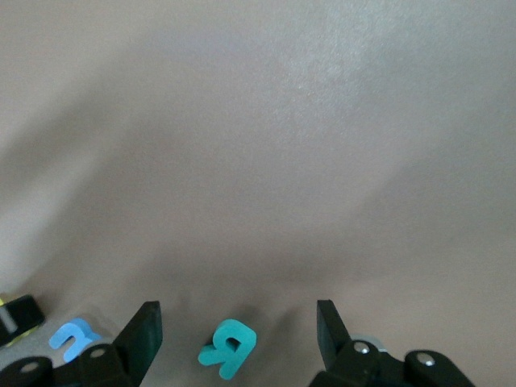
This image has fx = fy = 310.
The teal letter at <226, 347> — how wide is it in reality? 2.5 centimeters
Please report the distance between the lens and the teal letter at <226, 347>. 19.5 centimeters
